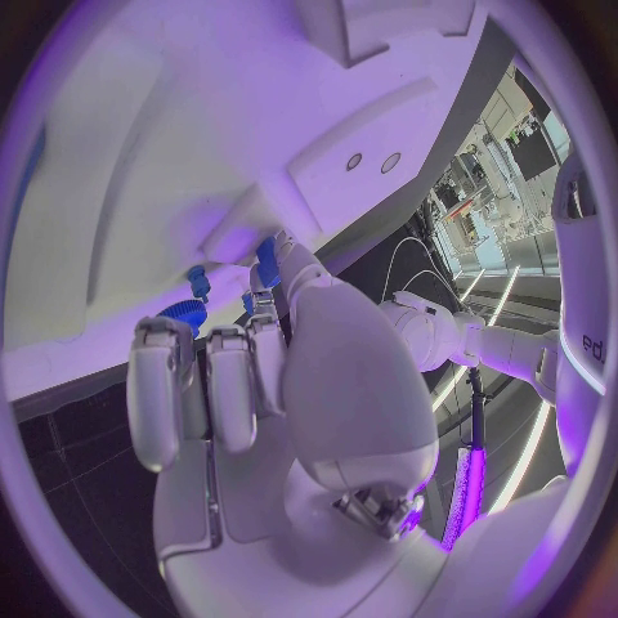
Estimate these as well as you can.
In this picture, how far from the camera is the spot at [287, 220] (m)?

Roughly 0.135 m

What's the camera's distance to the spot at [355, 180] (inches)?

Roughly 4.9 in

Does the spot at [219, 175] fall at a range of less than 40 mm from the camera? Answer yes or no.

No

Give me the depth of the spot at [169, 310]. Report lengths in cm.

Roughly 12.6 cm

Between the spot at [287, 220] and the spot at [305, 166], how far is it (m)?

Roughly 0.051 m

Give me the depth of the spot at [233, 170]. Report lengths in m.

Roughly 0.069 m

